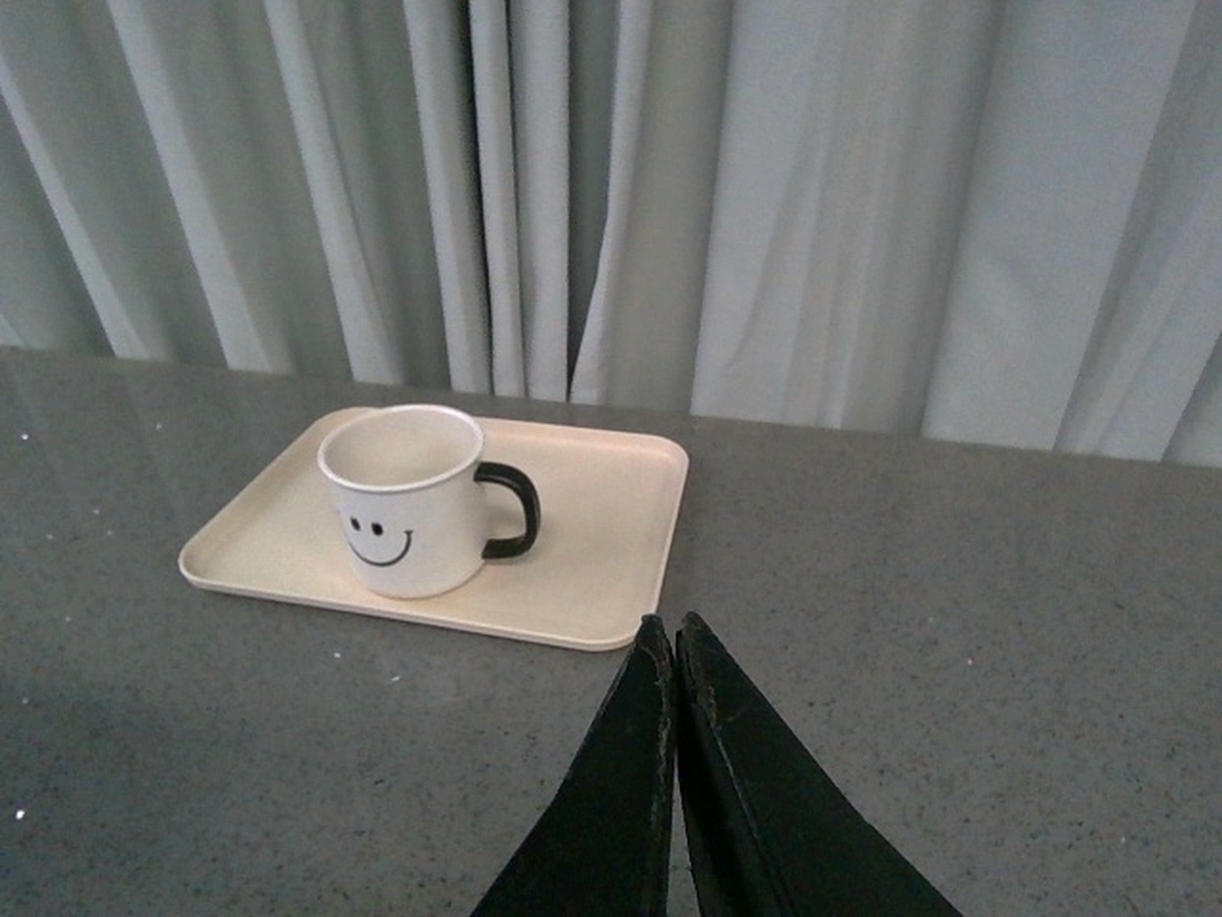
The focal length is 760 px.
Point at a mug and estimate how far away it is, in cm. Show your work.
Location: (426, 543)
Endpoints: (401, 405), (463, 581)
Size in the image = sqrt((463 - 401)**2 + (581 - 405)**2) = 187 px
Actual size ~ 11.8 cm
Depth = focal length * actual size / size in the image = 760 * 11.8 / 187 = 48.0 cm
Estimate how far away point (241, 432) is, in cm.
64.3
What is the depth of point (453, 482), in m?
0.428
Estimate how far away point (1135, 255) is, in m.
0.503
